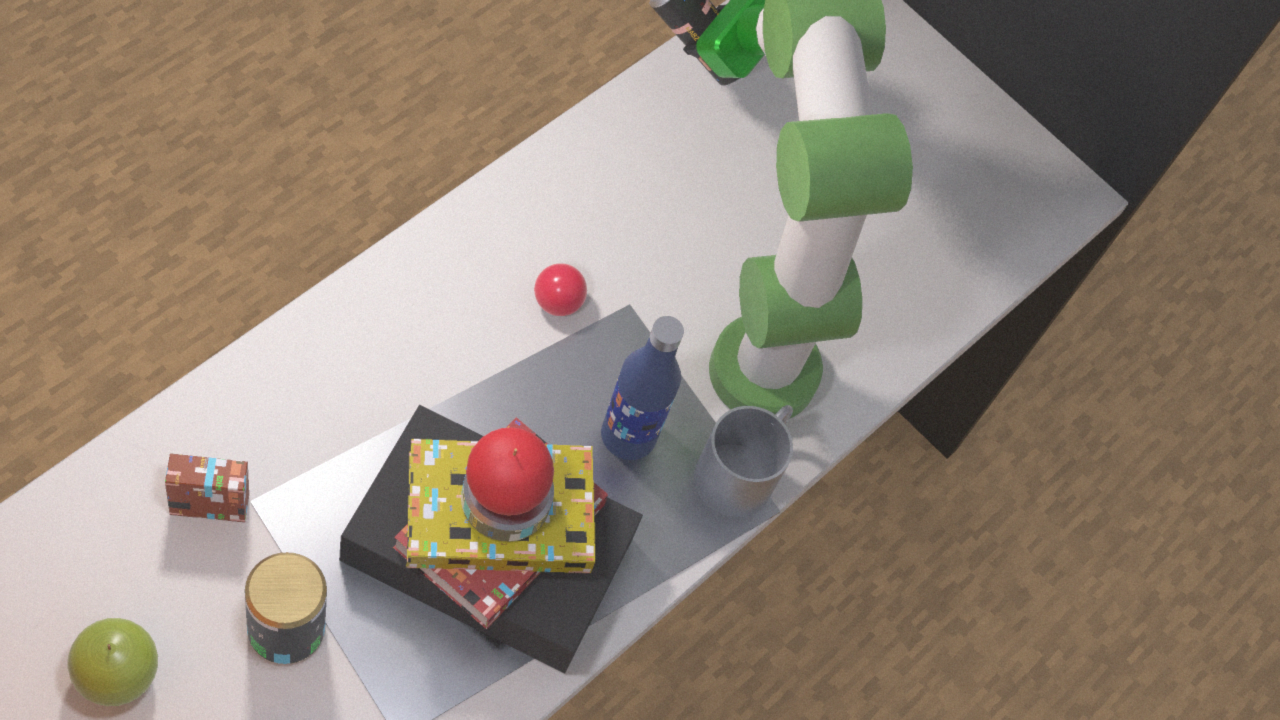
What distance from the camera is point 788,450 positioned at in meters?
1.872

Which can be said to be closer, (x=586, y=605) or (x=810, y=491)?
(x=586, y=605)

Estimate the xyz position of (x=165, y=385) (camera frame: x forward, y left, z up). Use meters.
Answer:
(2.667, 0.684, -0.037)

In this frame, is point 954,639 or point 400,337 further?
point 954,639

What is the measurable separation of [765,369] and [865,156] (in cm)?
33.9

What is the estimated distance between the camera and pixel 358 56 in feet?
9.804

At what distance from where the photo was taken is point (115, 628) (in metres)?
1.690

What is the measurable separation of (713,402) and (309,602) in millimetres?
511

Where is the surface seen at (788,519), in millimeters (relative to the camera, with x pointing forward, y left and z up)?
(2733, -219, -236)

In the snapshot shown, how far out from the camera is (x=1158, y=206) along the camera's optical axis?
3.117 m

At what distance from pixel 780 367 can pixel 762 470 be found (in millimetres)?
113

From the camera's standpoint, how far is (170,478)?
175.3cm

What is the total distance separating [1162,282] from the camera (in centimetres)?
304.6

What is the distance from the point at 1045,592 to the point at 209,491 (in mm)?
1428

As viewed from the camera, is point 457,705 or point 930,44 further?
point 930,44

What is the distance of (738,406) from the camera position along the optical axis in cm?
196.2

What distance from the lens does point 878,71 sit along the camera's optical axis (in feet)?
7.308
